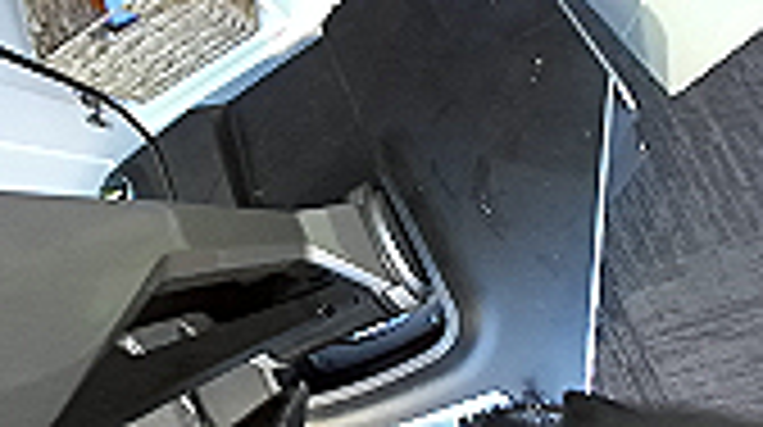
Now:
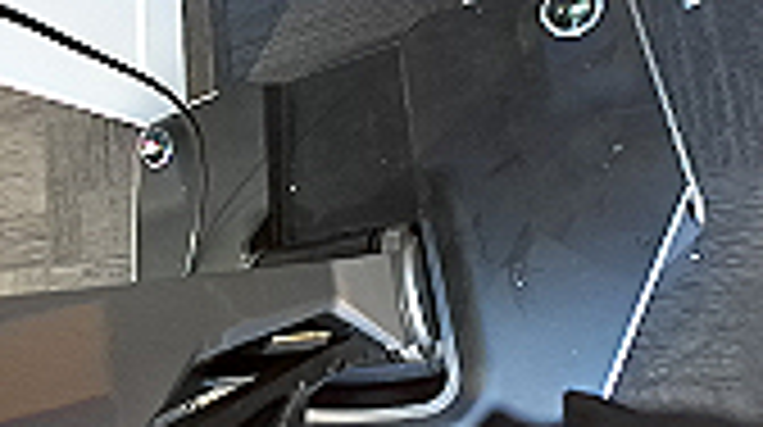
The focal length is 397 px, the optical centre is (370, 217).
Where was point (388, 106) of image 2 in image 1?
[328, 94]
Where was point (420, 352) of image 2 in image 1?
[412, 296]
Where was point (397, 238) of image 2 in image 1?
[361, 194]
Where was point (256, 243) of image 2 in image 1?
hidden
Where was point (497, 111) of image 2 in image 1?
[424, 64]
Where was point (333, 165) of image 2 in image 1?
[291, 161]
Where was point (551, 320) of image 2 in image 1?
[526, 234]
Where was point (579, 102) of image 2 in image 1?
[494, 34]
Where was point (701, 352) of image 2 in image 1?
[687, 250]
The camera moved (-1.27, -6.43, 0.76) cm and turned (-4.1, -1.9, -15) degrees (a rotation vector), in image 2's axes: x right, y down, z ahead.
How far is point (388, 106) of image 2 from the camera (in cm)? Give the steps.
Match in image 1: (328, 94)
Lens distortion: small
Corrected for the turn = (328, 94) rotated by (4.1, 1.9, 15) degrees = (378, 57)
Shift in y = 57 - 106 = -49 px
Pixels from centre = 57 - 217 = -160 px
Depth = (focal length * move down - pixels from centre * move ahead) / shift = (397 * (-6.43) - (-160) * 0.76) / (-49) = (-2552.71 - (-121.6)) / (-49) = -2431.11 / (-49) = 49.6 cm
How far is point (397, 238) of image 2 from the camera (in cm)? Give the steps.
Match in image 1: (361, 194)
Lens distortion: small
Corrected for the turn = (361, 194) rotated by (4.1, 1.9, 15) degrees = (384, 166)
Shift in y = 166 - 238 = -72 px
Pixels from centre = 166 - 217 = -51 px
Depth = (focal length * move down - pixels from centre * move ahead) / shift = (397 * (-6.43) - (-51) * 0.76) / (-72) = (-2552.71 - (-38.76)) / (-72) = -2513.95 / (-72) = 34.9 cm
